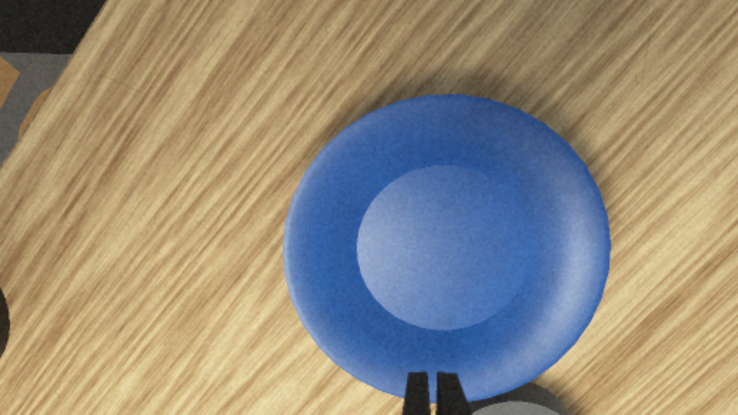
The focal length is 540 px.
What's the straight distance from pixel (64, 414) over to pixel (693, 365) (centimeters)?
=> I'd say 32.9 centimeters.
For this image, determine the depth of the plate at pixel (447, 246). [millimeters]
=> Roughly 256 millimeters.
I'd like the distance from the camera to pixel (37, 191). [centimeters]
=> It's roughly 27.0 centimeters from the lens.
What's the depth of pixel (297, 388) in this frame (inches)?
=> Approximately 11.3 inches.
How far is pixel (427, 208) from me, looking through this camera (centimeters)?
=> 25.2 centimeters.
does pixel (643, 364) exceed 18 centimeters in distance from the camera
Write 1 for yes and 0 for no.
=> 1
